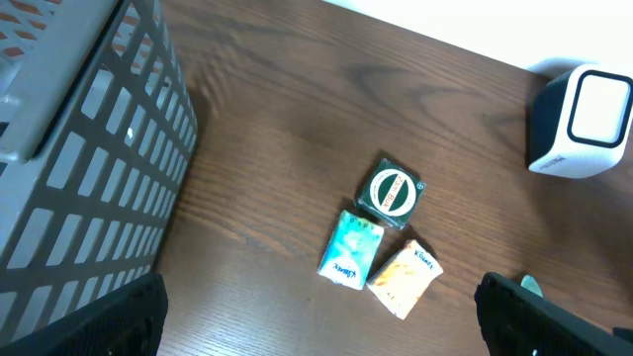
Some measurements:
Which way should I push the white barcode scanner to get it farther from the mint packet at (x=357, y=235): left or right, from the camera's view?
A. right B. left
A. right
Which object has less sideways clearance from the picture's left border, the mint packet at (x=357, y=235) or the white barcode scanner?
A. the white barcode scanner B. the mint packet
B. the mint packet
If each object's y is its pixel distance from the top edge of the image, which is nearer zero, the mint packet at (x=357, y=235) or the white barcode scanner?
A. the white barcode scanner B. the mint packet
A. the white barcode scanner
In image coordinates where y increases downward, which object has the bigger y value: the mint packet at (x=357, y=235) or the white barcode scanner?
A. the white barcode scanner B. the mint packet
B. the mint packet
